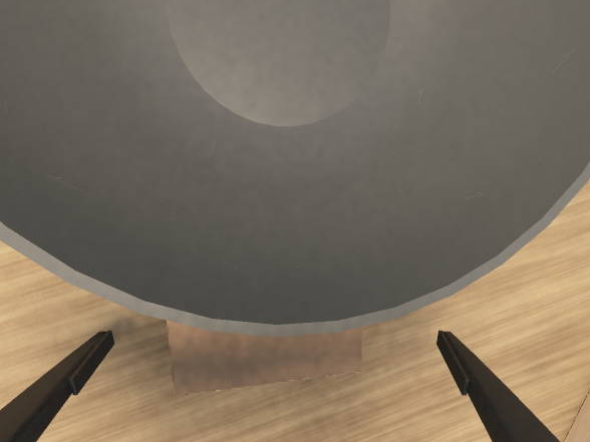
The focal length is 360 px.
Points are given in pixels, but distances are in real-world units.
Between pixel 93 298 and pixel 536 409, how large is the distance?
0.672ft

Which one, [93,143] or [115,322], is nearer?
[93,143]

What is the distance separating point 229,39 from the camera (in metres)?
0.116

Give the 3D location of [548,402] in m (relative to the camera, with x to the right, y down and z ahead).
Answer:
(0.125, 0.089, 0.174)

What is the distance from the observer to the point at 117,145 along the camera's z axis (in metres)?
0.101

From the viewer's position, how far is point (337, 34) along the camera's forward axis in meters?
0.120

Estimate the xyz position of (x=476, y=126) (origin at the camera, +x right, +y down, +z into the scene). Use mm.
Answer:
(57, -29, 111)

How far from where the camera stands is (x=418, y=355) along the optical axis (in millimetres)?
156

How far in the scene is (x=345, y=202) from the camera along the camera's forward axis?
11.6cm

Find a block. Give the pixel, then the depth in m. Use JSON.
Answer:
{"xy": [257, 358], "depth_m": 0.126}

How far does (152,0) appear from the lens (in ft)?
0.360

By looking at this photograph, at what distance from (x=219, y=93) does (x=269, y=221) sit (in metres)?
0.046

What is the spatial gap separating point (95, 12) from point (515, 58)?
12.2cm

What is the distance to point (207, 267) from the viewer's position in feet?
0.304

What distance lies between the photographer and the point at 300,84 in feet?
0.400

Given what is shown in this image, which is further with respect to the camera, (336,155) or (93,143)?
(336,155)
